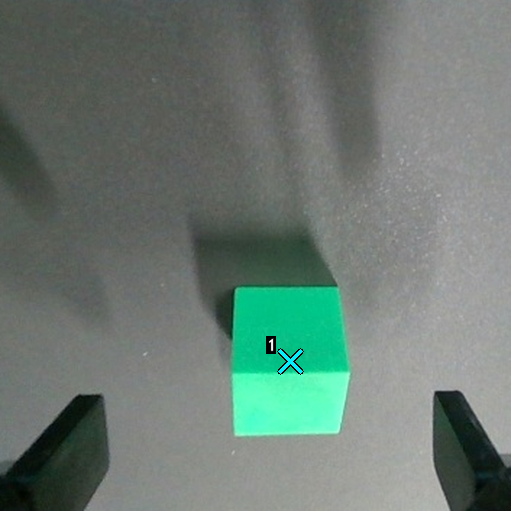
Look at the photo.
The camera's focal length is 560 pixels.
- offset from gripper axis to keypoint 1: 0.2 inches right, 0.8 inches up.
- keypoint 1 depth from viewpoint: 6.6 inches.
